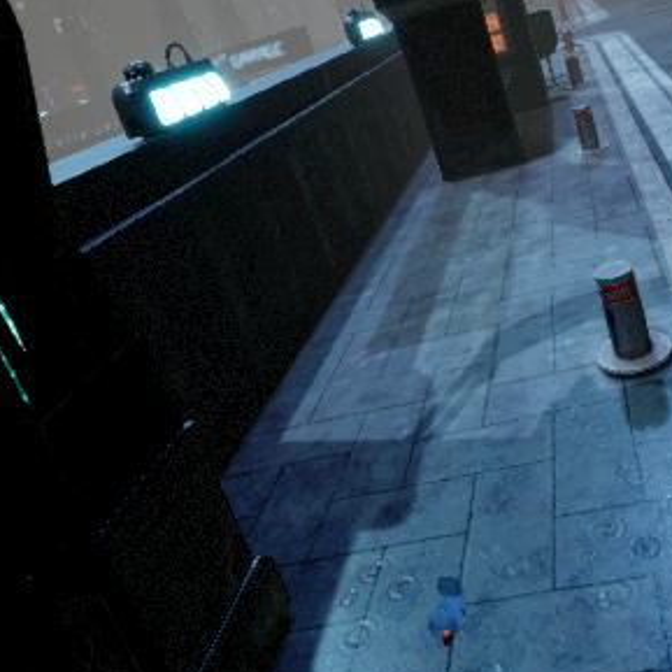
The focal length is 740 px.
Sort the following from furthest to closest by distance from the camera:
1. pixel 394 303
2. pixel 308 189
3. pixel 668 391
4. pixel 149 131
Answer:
pixel 308 189, pixel 394 303, pixel 149 131, pixel 668 391

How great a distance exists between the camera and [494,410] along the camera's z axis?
450cm

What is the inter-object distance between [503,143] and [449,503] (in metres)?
6.24

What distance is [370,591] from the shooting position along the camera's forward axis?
3653 mm

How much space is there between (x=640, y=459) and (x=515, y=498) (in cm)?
64

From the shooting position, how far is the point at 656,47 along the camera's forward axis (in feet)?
45.7

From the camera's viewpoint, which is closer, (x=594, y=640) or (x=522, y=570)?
(x=594, y=640)

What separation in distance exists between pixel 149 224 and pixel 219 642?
8.15 feet

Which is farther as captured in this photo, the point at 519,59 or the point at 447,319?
the point at 519,59

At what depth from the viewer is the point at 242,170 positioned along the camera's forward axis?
19.6 ft

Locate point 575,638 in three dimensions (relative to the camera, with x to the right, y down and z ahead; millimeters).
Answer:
(923, 1111, 2963)

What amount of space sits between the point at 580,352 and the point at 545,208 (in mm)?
3093

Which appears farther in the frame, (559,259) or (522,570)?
(559,259)

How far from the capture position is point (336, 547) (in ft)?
13.2

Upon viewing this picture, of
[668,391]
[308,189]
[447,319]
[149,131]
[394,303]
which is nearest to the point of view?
[668,391]

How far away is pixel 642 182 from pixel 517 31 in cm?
566

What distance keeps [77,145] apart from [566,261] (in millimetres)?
59478

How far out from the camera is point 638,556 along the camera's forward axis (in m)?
3.14

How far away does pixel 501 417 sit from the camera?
441 cm

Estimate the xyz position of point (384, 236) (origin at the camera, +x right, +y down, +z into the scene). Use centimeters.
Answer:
(57, -116, 845)

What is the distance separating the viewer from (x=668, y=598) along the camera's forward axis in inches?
115

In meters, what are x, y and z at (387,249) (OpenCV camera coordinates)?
(0.57, -0.94, 7.96)

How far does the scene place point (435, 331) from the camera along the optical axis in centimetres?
575
